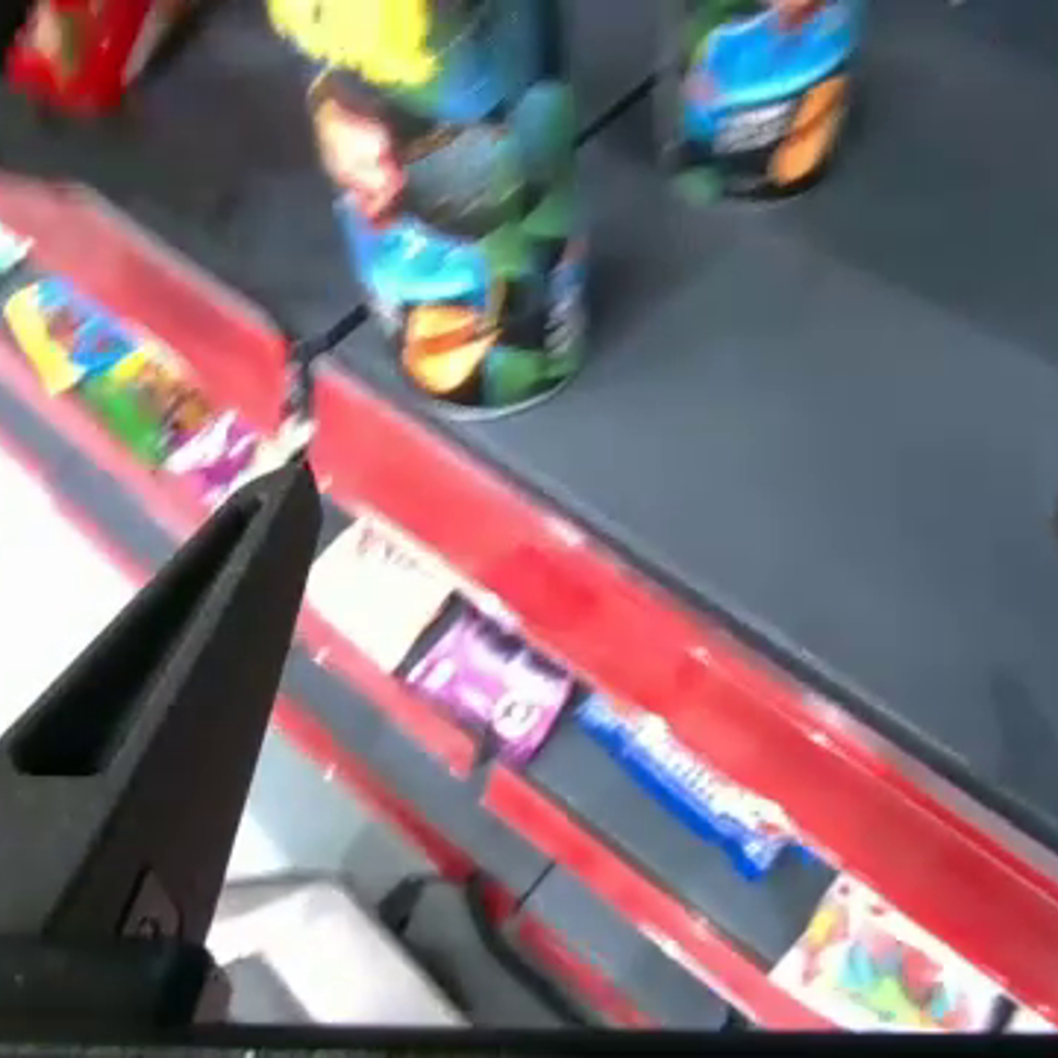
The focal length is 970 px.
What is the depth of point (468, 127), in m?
0.210
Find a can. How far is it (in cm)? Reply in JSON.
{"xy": [762, 54], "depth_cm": 30.3}
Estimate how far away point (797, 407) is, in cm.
30.2
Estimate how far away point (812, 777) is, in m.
0.254
